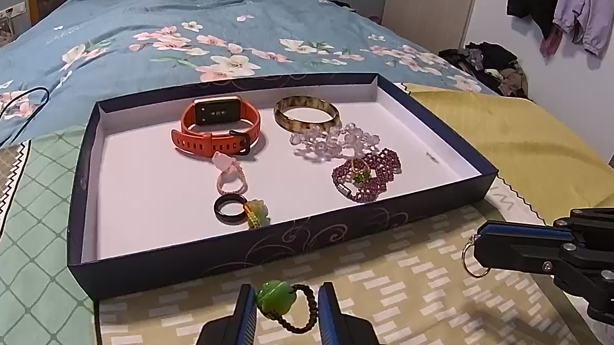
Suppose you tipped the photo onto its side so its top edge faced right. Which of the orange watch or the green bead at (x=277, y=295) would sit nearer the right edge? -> The orange watch
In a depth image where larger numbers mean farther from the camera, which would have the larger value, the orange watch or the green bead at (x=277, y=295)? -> The orange watch
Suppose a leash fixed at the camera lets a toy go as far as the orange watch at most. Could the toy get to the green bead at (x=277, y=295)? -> Yes
